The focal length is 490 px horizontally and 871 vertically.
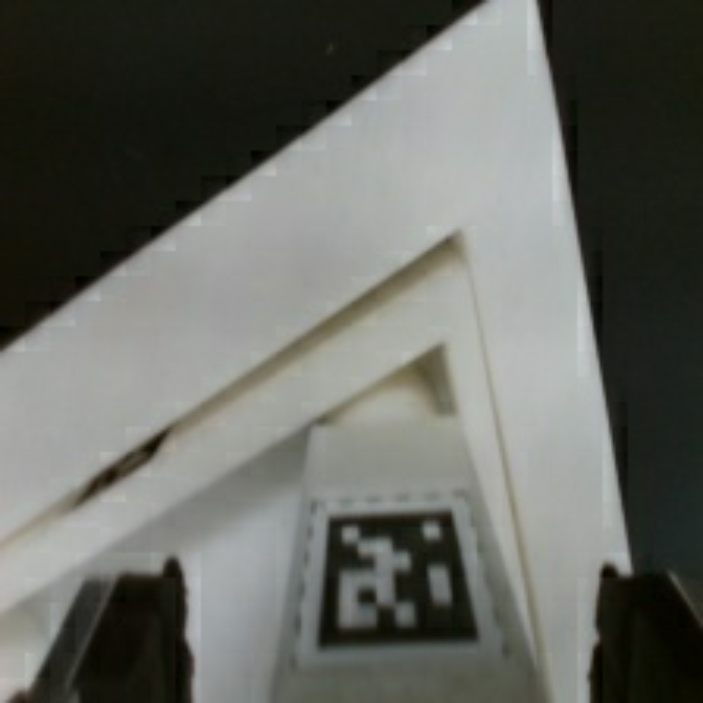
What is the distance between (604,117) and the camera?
120 mm

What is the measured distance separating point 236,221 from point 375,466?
38 millimetres

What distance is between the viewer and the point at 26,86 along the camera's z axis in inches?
4.80

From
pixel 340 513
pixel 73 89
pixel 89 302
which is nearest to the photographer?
pixel 340 513

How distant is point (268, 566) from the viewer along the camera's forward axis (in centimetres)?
13.6

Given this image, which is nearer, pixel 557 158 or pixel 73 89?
pixel 557 158

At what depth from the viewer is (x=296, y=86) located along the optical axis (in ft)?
0.396

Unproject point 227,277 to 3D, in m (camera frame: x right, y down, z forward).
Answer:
(-0.026, -0.008, 0.099)

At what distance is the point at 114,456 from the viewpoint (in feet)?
0.346

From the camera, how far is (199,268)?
99 millimetres

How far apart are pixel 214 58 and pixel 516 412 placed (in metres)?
0.084

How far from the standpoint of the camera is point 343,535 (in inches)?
2.98

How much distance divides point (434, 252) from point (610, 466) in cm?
4.4

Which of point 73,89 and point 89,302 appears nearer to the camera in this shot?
point 89,302

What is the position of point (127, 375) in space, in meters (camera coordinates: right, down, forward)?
(-0.047, 0.003, 0.103)

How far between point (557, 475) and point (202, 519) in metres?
0.090

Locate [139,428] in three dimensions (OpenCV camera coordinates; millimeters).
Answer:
(-45, 10, 104)

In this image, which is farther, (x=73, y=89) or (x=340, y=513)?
(x=73, y=89)

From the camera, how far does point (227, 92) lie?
121 millimetres

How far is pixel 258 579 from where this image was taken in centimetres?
13.7

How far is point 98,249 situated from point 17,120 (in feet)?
0.085

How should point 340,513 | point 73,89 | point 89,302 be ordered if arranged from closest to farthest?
point 340,513
point 89,302
point 73,89

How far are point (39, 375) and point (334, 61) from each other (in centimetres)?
7.5
